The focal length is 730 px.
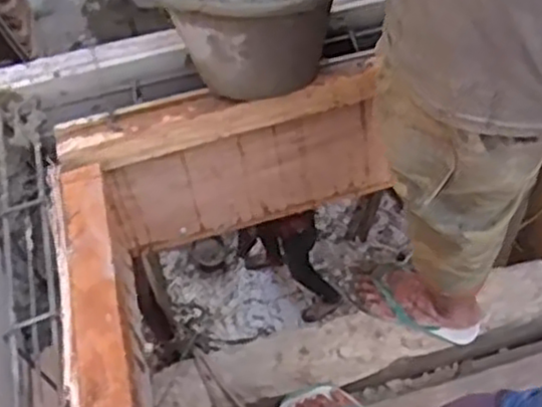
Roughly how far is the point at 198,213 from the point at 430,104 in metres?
0.681

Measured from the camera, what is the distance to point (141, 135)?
1035 millimetres

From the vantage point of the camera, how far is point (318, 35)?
101.1cm

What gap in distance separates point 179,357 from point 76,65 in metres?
0.526

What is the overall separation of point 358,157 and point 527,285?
0.412 meters

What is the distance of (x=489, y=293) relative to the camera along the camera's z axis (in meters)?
1.311

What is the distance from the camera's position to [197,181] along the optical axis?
3.821ft

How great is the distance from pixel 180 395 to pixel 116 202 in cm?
35.5

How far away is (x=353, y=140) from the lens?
117.6cm

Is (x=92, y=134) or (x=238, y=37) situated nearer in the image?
(x=238, y=37)

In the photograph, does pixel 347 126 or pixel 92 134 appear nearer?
pixel 92 134

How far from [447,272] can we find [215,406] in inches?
20.92

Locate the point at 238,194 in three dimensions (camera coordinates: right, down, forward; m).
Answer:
(-0.054, -0.015, 1.223)

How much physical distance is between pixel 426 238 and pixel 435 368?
0.641m

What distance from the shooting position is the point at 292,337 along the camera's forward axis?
51.31 inches

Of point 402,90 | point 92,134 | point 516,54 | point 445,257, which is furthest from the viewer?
point 92,134

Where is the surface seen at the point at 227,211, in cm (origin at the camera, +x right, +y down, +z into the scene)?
(-7.3, 1.3, 124.4)

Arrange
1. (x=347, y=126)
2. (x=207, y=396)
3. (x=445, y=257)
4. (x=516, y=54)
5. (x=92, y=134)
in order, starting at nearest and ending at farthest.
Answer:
1. (x=516, y=54)
2. (x=445, y=257)
3. (x=92, y=134)
4. (x=347, y=126)
5. (x=207, y=396)

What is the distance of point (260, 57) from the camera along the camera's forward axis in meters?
0.938

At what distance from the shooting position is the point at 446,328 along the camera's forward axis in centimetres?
127.2

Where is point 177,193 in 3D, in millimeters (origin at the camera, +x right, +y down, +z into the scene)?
(-149, -16, 1179)

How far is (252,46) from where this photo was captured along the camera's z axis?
92.2cm

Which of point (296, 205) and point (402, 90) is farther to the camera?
point (296, 205)
